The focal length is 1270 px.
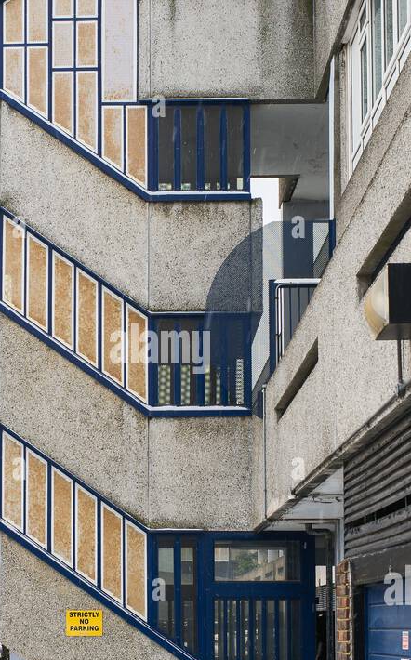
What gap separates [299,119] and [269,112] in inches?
22.5

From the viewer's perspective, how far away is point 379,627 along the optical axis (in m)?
9.05

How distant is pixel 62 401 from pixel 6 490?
144 centimetres

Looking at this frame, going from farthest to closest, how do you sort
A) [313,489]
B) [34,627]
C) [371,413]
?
[34,627], [313,489], [371,413]

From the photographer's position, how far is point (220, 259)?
57.2ft

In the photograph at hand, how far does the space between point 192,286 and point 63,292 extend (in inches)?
69.8

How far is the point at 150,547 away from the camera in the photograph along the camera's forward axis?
1697 centimetres

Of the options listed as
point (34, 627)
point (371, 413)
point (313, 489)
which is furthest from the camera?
point (34, 627)

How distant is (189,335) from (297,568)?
348cm

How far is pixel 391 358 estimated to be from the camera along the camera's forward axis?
765 cm

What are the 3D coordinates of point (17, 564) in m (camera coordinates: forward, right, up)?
(16.82, -2.52, -3.14)

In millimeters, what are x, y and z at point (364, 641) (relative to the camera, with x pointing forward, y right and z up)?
(9655, 1213, -2384)

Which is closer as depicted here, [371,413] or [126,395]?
[371,413]

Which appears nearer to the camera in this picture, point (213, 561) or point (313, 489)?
point (313, 489)

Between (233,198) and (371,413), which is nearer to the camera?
(371,413)

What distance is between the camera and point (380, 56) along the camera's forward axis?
1034 cm

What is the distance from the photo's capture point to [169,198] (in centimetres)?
1746

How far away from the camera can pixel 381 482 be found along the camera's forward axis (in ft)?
29.0

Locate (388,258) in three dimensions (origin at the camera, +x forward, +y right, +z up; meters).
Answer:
(8.24, 1.17, 0.45)

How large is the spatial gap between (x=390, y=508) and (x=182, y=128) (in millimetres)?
10021

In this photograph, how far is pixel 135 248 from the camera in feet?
57.5

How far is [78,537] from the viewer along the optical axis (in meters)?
17.0

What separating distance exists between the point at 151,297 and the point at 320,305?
273 inches
